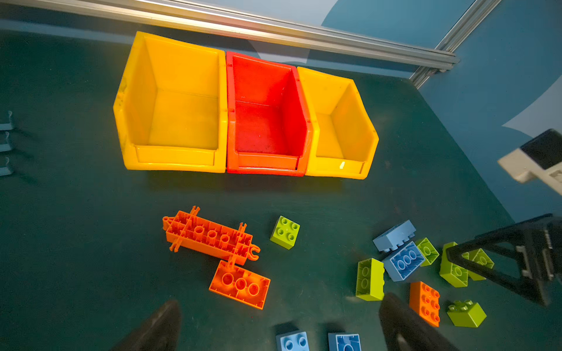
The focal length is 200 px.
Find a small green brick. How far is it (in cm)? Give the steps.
Location: (285, 232)
Opposite edges: (279, 244), (291, 221)
Span in the image = √((291 - 279)² + (244 - 221)²) = 26 px
Physical span ≈ 3.4 cm
Distance = focal length · physical span / span in the image = 200 · 3.4 / 26 = 26.2 cm
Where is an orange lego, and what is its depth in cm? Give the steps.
Location: (194, 233)
Opposite edges: (163, 224), (251, 242)
Span in the image = √((251 - 163)² + (242 - 224)²) = 90 px
Physical span ≈ 10.2 cm
Distance = focal length · physical span / span in the image = 200 · 10.2 / 90 = 22.7 cm
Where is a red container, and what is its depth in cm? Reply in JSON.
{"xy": [270, 127], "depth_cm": 36.5}
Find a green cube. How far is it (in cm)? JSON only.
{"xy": [467, 315], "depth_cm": 28.3}
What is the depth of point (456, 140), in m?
0.552
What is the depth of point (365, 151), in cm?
34.3
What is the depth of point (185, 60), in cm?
30.9
